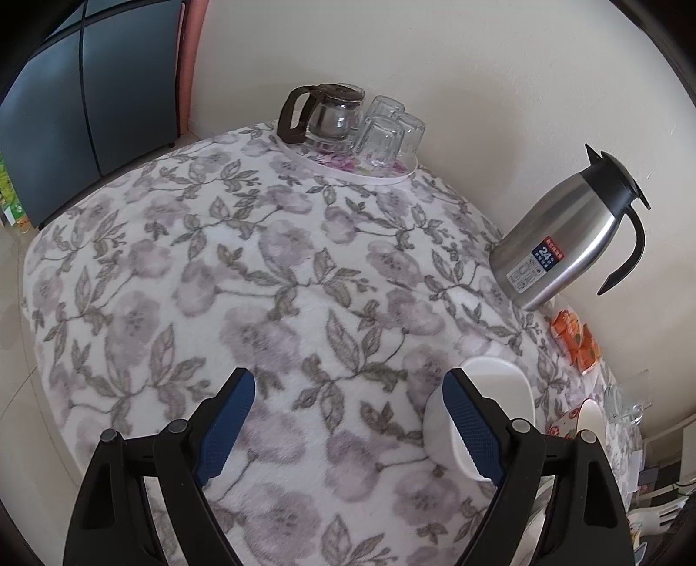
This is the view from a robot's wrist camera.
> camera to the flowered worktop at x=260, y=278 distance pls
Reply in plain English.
Close to 25.9 cm.
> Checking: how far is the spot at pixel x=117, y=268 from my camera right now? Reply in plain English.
It's 21.2 cm away.
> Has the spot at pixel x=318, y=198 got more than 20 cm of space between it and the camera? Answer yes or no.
Yes
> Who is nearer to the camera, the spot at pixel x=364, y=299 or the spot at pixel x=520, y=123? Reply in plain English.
The closer one is the spot at pixel x=364, y=299.
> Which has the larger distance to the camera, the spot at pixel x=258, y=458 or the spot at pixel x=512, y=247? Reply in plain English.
The spot at pixel x=512, y=247 sits farther back.
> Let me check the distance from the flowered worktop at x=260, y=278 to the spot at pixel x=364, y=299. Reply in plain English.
Around 10.7 cm, point to point.
